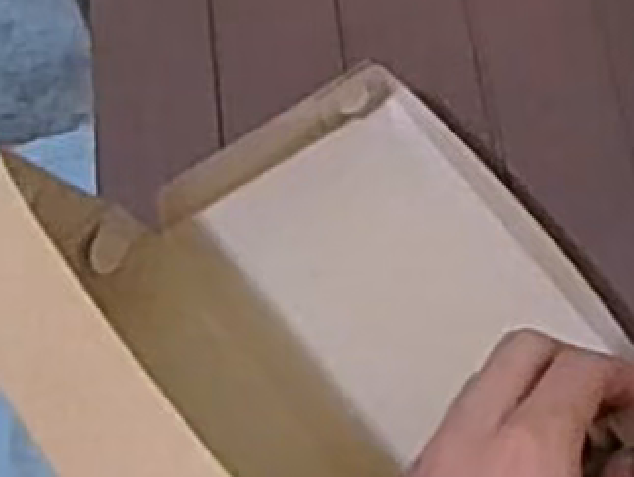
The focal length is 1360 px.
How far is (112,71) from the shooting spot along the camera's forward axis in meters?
0.60

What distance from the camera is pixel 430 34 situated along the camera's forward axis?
589 mm

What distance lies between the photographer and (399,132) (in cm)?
54.2

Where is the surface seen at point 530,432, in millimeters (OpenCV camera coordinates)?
(63, 57, 397)

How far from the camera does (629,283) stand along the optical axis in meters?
0.52

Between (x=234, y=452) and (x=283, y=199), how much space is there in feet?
0.34

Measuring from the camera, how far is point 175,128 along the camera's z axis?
578 mm

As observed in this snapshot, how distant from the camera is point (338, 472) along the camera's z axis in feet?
1.64

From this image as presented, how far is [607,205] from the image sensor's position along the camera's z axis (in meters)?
0.54

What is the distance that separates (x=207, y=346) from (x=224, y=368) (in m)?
0.01

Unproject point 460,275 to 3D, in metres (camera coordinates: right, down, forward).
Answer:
(0.055, 0.014, 0.520)

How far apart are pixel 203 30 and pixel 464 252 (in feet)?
0.55

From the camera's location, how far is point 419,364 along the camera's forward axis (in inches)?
20.16

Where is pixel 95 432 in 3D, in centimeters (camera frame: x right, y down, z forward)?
(-6.5, 5.8, 41.1)

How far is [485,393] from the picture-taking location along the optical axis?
427mm

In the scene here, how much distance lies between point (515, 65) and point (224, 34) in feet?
0.42

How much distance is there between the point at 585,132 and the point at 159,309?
0.19m
